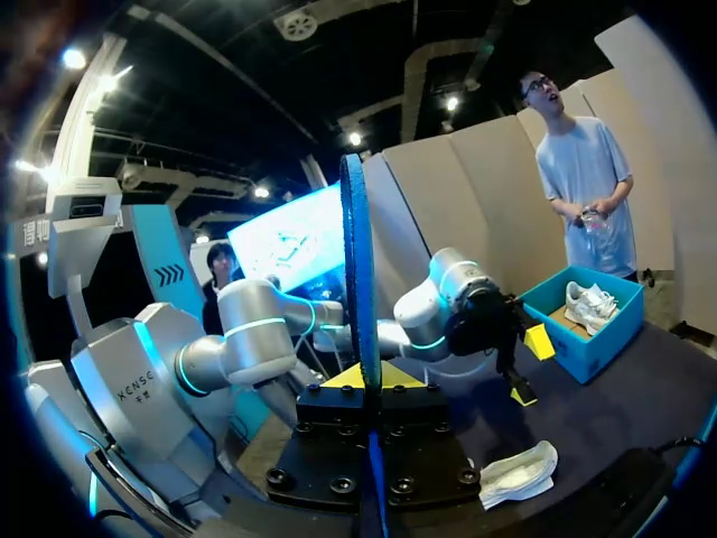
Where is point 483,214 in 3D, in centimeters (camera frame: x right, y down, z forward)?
(98.1, -55.1, 191.7)

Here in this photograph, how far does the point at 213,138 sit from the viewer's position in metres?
2.485

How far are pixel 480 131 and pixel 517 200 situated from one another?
28.88 inches

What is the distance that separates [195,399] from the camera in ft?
1.217

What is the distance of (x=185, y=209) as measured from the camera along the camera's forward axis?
319.3 centimetres

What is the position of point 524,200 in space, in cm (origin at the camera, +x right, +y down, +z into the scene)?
(141.3, -71.1, 180.9)

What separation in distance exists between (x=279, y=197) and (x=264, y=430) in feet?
13.131

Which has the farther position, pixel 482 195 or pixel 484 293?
pixel 482 195

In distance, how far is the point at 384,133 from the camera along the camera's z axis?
13.305 feet

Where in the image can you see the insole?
(356, 280)

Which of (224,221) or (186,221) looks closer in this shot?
(186,221)

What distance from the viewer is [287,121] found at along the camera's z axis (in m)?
3.066

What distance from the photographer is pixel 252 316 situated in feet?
1.173

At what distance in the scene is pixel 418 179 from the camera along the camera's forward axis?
5.811ft

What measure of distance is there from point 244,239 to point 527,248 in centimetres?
249.9

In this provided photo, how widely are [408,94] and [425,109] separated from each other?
647 mm

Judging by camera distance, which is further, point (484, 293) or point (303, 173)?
point (303, 173)

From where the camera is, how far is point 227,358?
0.342m
